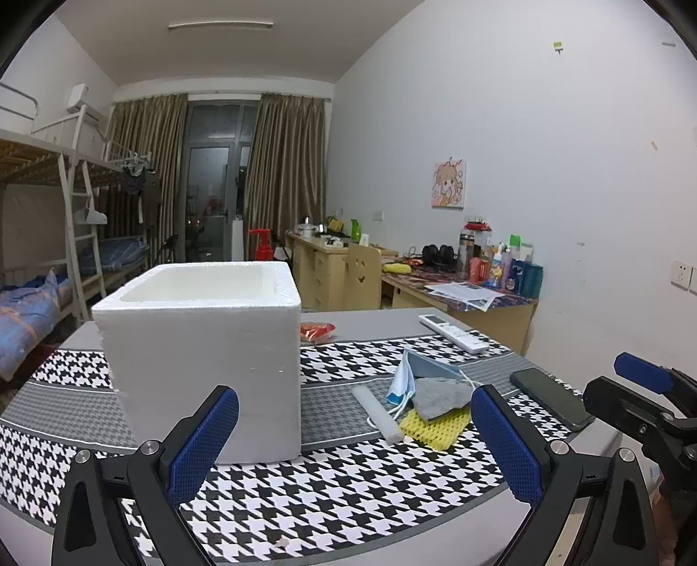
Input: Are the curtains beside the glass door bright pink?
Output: No, the curtains beside the glass door are a brownish-gold colour.
Input: The white foam stick located at 379,411 nearer to the lens than point 526,227?
Output: yes
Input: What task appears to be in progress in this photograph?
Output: Grippers appear to be positioned to handle the items on the table, possibly to tidy them into the open container.
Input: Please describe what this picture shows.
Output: The picture shows grippers in front of a patterned table holding a white foam box, cloths and other small items, in a room with bunk beds, desks and curtains.
